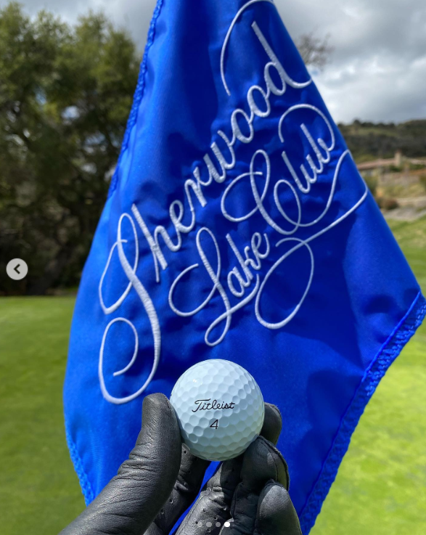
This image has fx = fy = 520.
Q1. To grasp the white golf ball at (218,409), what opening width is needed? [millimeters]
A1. A grasp on the white golf ball at (218,409) requires a jaw opening of about 43 mm.

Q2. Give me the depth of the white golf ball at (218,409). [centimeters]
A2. The camera is separated from the white golf ball at (218,409) by 22.1 cm.

